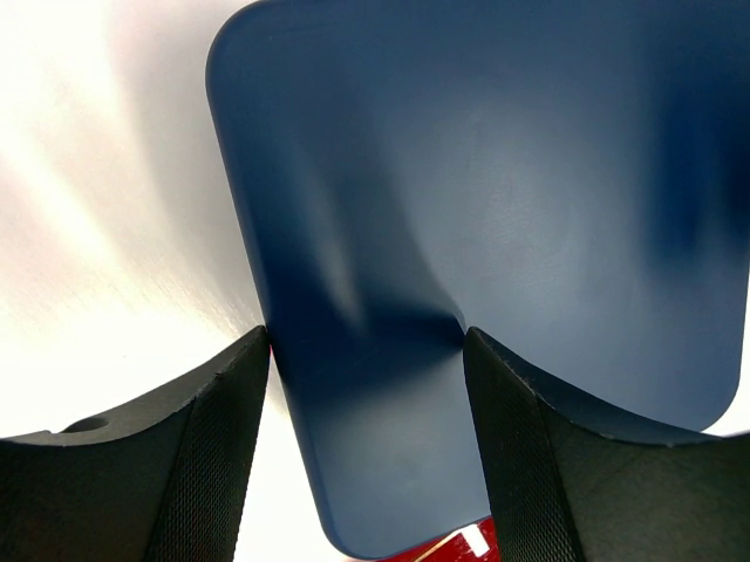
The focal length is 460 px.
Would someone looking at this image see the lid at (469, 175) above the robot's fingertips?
yes
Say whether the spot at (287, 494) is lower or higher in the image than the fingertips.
lower
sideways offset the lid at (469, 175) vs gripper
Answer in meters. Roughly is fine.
0.03 right
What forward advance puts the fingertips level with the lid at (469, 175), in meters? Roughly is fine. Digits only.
0.03
